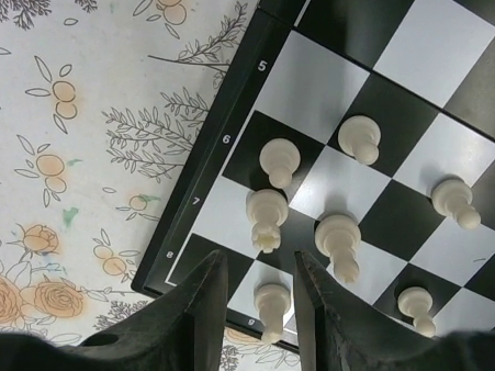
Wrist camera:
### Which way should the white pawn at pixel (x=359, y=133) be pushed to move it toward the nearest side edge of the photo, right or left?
right

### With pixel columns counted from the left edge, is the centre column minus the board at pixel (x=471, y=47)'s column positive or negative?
negative

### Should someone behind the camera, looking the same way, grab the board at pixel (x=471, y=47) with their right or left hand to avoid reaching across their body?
right

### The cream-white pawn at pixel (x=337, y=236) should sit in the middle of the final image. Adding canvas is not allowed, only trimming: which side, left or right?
left

